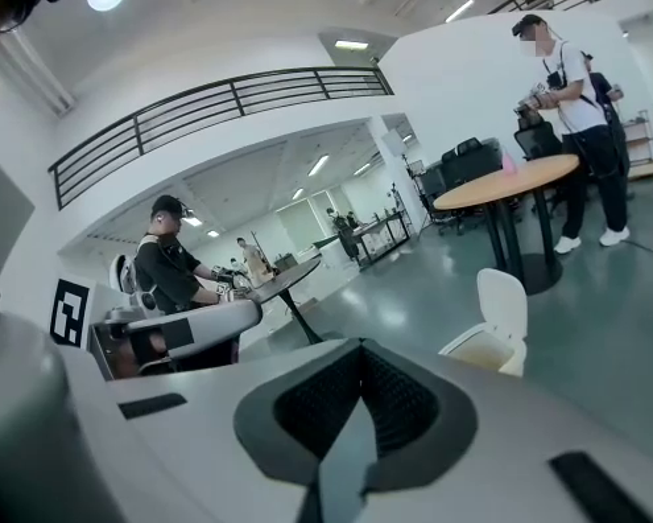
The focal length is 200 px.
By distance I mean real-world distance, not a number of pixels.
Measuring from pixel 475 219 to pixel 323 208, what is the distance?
4212 mm

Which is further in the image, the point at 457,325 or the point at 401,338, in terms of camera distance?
the point at 401,338

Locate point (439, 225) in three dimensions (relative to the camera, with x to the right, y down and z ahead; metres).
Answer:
(1.927, -0.609, 3.017)

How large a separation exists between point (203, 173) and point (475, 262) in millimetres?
3953

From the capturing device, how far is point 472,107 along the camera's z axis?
2.025 metres

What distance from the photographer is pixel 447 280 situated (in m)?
1.603

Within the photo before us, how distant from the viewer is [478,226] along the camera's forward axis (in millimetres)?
2171

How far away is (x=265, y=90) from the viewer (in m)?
2.524

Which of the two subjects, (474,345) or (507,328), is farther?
(474,345)

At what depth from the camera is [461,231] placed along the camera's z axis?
2334 millimetres

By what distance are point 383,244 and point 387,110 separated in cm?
265.0

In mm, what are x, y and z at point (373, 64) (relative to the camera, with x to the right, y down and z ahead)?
(875, -4360, 3138)

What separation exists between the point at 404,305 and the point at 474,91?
3293 millimetres

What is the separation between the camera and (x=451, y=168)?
2.379 metres

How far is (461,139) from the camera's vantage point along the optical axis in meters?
2.498

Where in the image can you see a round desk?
[519, 181]

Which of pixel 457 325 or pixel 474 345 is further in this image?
pixel 457 325

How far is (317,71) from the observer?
8.990 ft
